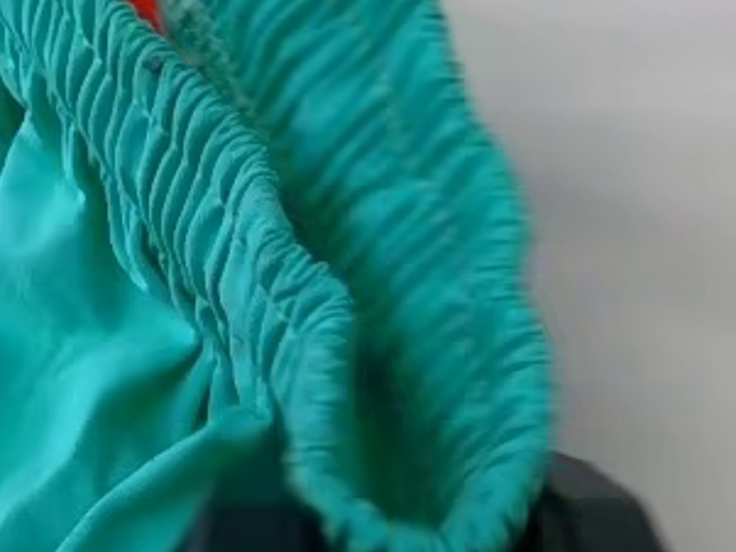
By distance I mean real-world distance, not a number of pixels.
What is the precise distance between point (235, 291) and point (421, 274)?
0.065ft

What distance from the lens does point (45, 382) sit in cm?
13.4

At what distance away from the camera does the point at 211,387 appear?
120 millimetres

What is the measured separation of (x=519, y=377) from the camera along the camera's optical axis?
0.08 meters

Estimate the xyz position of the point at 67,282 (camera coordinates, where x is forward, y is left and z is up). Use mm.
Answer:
(137, 43, -1)

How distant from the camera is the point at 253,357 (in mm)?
99

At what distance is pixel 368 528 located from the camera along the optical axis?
73mm

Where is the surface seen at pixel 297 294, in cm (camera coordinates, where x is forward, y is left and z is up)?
(9.4, 0.7, -0.2)

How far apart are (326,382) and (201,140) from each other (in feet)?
0.13

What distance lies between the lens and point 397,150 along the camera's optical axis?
106 millimetres

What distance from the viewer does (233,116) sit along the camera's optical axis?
11.2cm

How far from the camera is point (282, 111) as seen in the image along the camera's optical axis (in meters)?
0.11

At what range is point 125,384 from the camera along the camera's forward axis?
12.5 cm

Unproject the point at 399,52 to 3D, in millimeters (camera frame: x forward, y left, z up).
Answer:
(112, -3, 25)
